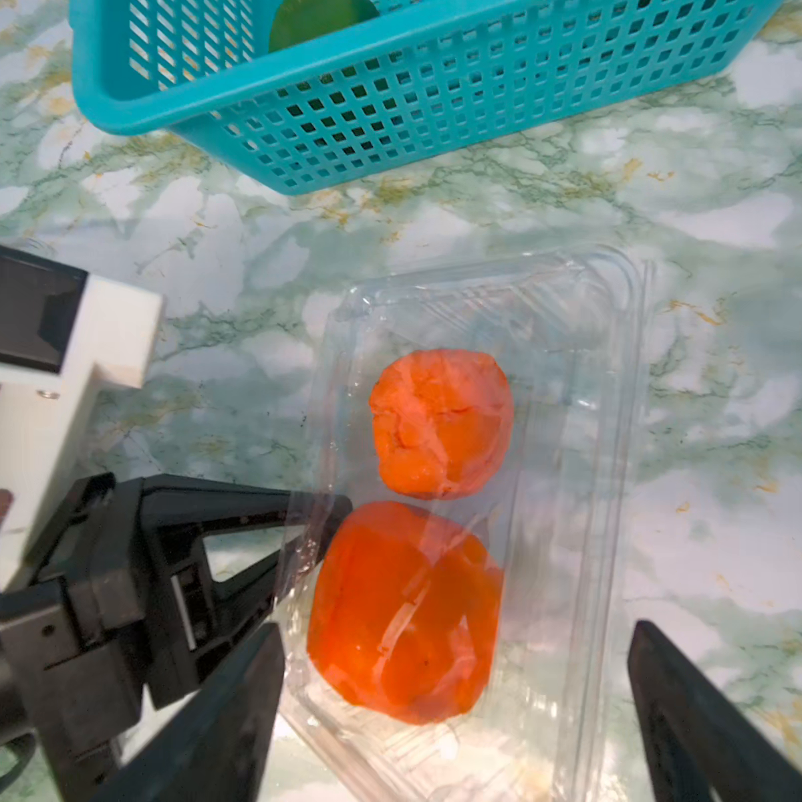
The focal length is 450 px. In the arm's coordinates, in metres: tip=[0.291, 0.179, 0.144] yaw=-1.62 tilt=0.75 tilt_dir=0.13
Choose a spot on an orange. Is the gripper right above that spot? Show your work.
Orange: pixel (403, 625)
Where the gripper would land: (477, 595)
Gap right in the image ~ -0.024 m
Gap up in the image ~ -0.007 m
Image right, in the arm's axes = (cos(yaw), sin(yaw)) = (cos(-1.62), sin(-1.62)) = (-0.049, -0.999)
Image up, in the arm's axes = (-sin(yaw), cos(yaw)) = (0.999, -0.049)
Move = gap right * image right + gap up * image up = -0.024 * (-0.049, -0.999) + (-0.007) * (0.999, -0.049) = (-0.006, 0.024) m
Target = tip + move = (0.291, 0.179) + (-0.006, 0.024) = (0.285, 0.203) m
Length of the move = sqrt((-0.006)**2 + 0.024**2) = 0.025 m
Lined up (within 0.02 m)? 0.025 >= 0.02, so no
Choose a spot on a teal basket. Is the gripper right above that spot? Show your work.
Teal basket: pixel (448, 73)
Where the gripper would land: (477, 595)
Gap right in the image ~ -0.010 m
Gap up in the image ~ 0.211 m
Image right, in the arm's axes = (cos(yaw), sin(yaw)) = (cos(-1.62), sin(-1.62)) = (-0.049, -0.999)
Image up, in the arm's axes = (-sin(yaw), cos(yaw)) = (0.999, -0.049)
Move = gap right * image right + gap up * image up = -0.010 * (-0.049, -0.999) + 0.211 * (0.999, -0.049) = (0.211, 0.000) m
Target = tip + move = (0.291, 0.179) + (0.211, 0.000) = (0.502, 0.179) m
Length of the move = sqrt(0.211**2 + 0.000**2) = 0.211 m
Lined up (within 0.02 m)? 0.211 >= 0.02, so no
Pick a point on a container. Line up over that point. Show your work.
Container: pixel (550, 313)
Where the gripper would land: (477, 595)
Gap right in the image ~ 0.037 m
Gap up in the image ~ 0.130 m
Image right, in the arm's axes = (cos(yaw), sin(yaw)) = (cos(-1.62), sin(-1.62)) = (-0.049, -0.999)
Image up, in the arm's axes = (-sin(yaw), cos(yaw)) = (0.999, -0.049)
Move = gap right * image right + gap up * image up = 0.037 * (-0.049, -0.999) + 0.130 * (0.999, -0.049) = (0.128, -0.043) m
Target = tip + move = (0.291, 0.179) + (0.128, -0.043) = (0.419, 0.136) m
Length of the move = sqrt(0.128**2 + (-0.043)**2) = 0.135 m
Lined up to begin with (within 0.02 m)? 0.135 >= 0.02, so no
